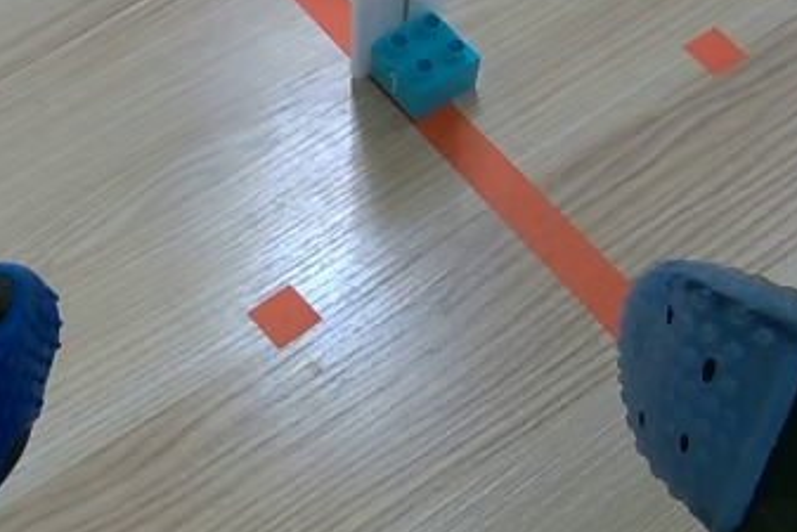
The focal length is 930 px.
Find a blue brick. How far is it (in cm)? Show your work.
Pixel: (424, 60)
Opposite edges: (390, 31), (455, 96)
Size in pixels = √((455 - 390)² + (96 - 31)²) = 92 px
True size ≈ 3.8 cm
Distance = focal length · true size / size in pixels = 930 · 3.8 / 92 = 38.4 cm
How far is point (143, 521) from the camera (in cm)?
31.4
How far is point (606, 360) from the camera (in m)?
0.33
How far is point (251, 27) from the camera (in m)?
0.42
